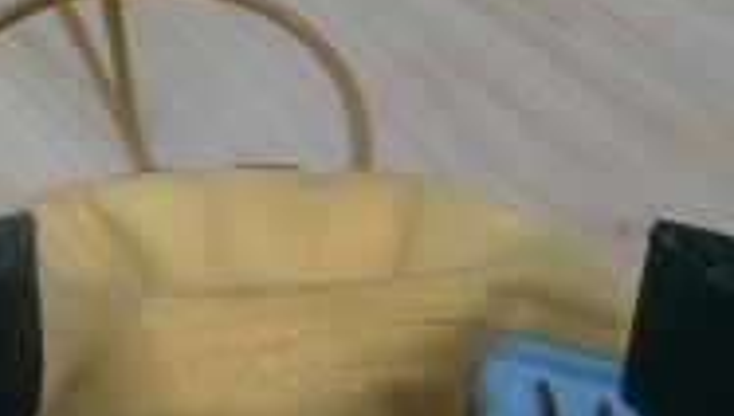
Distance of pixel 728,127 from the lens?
Maybe 31.6 cm.
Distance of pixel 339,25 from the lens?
Maybe 32.4 cm.
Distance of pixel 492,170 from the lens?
Maybe 29.4 cm.
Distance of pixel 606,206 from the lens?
Maybe 29.1 cm.
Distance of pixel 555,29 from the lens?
Maybe 33.5 cm.
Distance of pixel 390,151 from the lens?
Maybe 29.3 cm.
